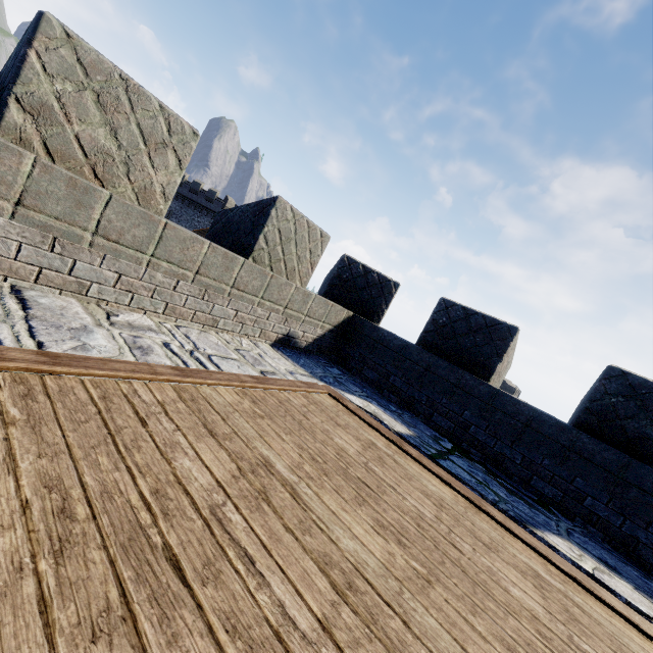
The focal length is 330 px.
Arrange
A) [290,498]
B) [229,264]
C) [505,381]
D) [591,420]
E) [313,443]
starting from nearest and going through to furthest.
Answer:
[290,498] → [313,443] → [229,264] → [591,420] → [505,381]

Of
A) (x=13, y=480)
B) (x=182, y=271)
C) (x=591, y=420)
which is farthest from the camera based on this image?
(x=591, y=420)

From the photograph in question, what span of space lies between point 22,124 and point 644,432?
23.3 feet

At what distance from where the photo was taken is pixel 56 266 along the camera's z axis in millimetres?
2836

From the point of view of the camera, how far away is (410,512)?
2.31 m

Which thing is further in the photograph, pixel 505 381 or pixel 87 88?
pixel 505 381

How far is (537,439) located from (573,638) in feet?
9.64

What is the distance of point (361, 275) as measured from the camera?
6.64 metres

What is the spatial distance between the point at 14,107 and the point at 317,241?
3621 millimetres

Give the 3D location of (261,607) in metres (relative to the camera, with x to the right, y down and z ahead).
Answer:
(-0.23, 1.01, 1.18)

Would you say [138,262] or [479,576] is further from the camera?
[138,262]

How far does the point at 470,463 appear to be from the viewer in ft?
13.9

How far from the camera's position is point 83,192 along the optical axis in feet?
9.00

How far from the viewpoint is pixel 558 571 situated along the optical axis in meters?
2.55

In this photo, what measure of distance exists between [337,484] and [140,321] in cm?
249

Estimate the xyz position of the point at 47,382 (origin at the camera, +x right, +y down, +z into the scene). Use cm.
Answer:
(-150, 30, 176)

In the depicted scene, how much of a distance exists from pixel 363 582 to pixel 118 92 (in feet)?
13.2

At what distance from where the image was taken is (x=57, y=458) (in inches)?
52.5

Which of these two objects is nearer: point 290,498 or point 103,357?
point 290,498

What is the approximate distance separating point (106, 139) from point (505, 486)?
5672 millimetres

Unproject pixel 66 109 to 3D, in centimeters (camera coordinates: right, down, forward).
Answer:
(-212, -177, 267)

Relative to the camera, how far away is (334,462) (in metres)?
2.46

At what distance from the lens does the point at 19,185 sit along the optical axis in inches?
97.0
